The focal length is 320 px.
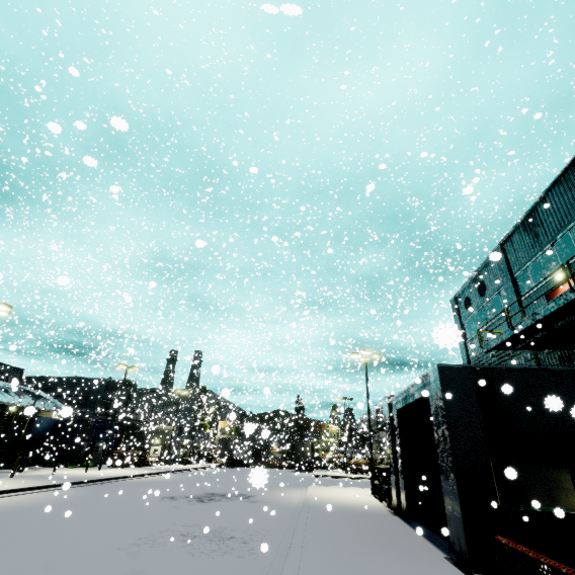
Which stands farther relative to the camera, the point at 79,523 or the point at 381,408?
the point at 381,408

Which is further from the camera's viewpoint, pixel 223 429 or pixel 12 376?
pixel 223 429

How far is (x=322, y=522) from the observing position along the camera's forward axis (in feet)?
41.1

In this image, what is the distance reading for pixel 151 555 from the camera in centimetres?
889

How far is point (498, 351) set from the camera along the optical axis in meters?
21.2

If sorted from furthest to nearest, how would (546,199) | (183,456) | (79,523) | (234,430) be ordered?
(234,430) > (183,456) > (546,199) > (79,523)

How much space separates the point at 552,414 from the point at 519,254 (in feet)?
42.2

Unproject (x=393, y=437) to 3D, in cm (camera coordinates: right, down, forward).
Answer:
(531, 751, 1614)

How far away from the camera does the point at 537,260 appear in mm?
17591

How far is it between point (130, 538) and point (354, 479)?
35.7m

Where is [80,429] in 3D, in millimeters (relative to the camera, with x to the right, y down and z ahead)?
(-25453, 17576, 40716)

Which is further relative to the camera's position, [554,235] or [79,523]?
[554,235]

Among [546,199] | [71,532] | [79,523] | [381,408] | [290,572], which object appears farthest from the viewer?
[381,408]

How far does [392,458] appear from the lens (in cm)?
1590

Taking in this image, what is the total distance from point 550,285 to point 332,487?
69.6ft

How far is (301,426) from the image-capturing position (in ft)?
214

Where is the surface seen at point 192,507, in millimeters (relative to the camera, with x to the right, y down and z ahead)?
(-4622, 10844, 16165)

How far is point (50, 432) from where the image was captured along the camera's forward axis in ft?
135

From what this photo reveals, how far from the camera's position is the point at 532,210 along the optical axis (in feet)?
58.1

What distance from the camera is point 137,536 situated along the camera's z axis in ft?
35.1

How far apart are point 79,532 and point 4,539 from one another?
193cm

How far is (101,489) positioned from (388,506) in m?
17.7

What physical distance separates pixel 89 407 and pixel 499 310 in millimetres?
46364
